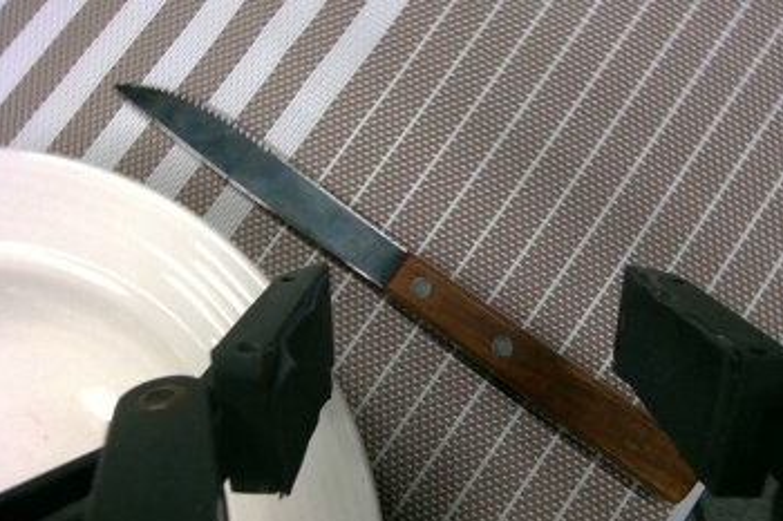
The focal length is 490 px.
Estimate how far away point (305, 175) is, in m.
0.15
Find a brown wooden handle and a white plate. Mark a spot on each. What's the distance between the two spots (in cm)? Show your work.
Brown wooden handle: pixel (578, 401), depth ≈ 12.9 cm
White plate: pixel (106, 285), depth ≈ 12.1 cm
Gap across the image ≈ 12.4 cm
Depth gap = 12.9 - 12.1 = 0.8 cm
Total distance = sqrt(gap across the image^2 + depth gap^2) = sqrt(12.4^2 + 0.8^2) = 12.4 cm
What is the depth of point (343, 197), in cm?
14.9
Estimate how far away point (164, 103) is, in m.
0.15
